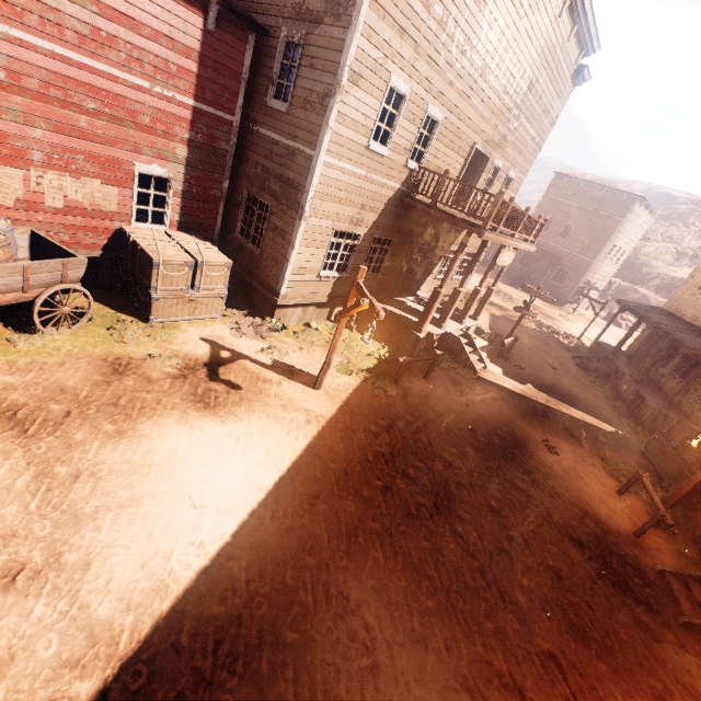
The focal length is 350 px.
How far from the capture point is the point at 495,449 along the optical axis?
9688mm

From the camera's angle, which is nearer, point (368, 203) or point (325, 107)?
point (325, 107)

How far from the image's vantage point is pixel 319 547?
18.3 feet

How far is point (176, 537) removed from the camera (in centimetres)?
494

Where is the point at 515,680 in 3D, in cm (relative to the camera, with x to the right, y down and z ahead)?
(232, 464, 493)

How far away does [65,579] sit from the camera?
13.6 feet

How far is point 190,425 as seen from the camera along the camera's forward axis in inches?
263

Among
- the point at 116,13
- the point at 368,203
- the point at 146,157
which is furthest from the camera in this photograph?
the point at 368,203

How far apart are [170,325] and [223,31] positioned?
284 inches

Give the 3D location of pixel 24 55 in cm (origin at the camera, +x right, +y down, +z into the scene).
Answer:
(-603, -546, 649)

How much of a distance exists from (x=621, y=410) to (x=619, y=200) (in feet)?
83.7

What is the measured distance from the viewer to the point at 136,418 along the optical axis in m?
6.38

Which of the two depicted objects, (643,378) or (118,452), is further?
(643,378)

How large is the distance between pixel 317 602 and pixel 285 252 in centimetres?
825

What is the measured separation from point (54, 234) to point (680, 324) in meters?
25.3

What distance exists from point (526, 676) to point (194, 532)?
5.19m

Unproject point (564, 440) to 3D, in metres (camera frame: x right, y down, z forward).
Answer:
(7.07, 2.98, 11.57)

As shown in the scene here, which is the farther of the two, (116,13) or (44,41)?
(116,13)

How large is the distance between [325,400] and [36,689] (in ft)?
20.7

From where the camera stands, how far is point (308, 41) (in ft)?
27.5

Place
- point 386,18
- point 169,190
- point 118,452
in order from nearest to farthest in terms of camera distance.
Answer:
point 118,452
point 386,18
point 169,190

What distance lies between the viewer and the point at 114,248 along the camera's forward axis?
930 centimetres

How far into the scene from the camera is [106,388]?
22.1 feet
